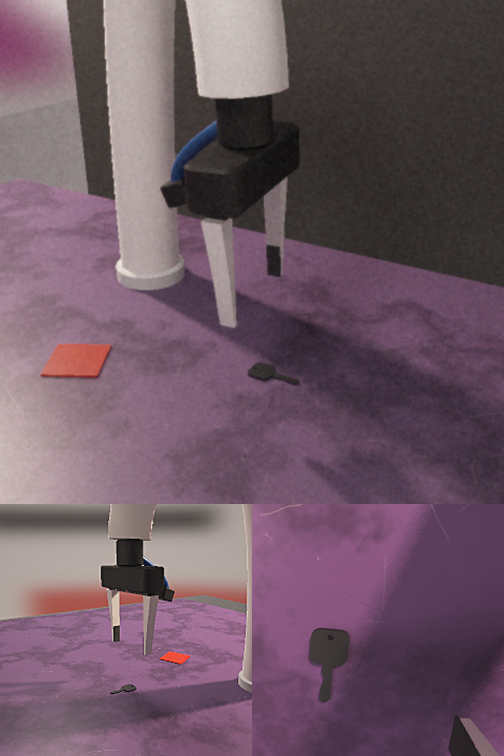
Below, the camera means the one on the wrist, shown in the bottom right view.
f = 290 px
Only counting the approach direction, the key is forward of the fingertip plane by eight centimetres.
